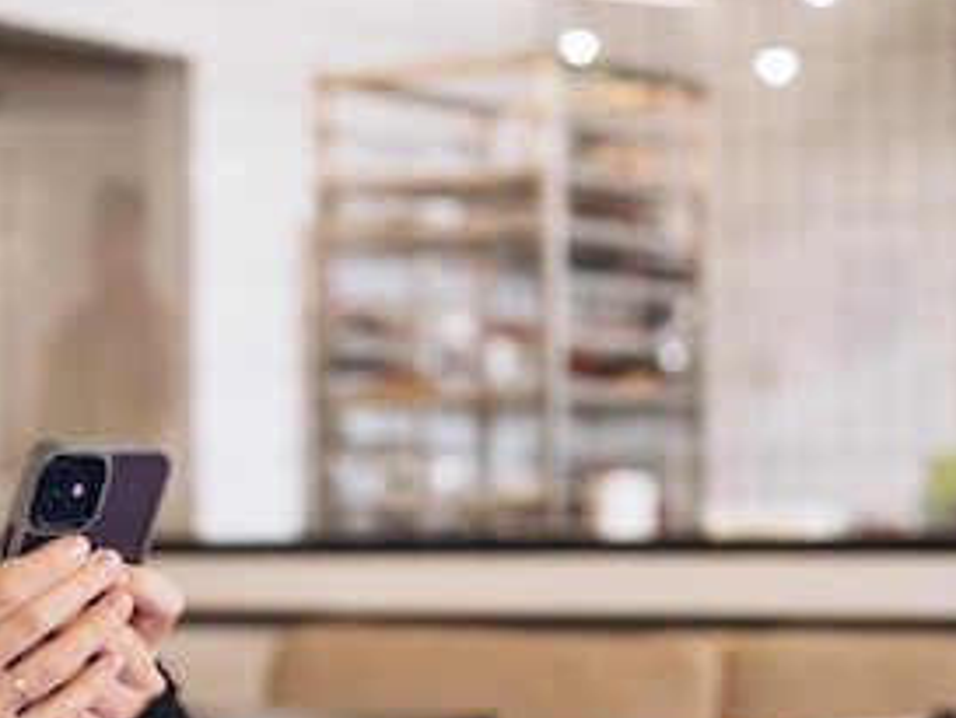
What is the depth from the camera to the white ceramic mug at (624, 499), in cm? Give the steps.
Edge pixels: (585, 505), (663, 505)
Real size across the view ≈ 20.7 cm
Size in pixels = 663 - 585 = 78 px
Focal length ≈ 2580 px
Distance = focal length · real size / size in pixels = 2580 · 20.7 / 78 = 684.7 cm
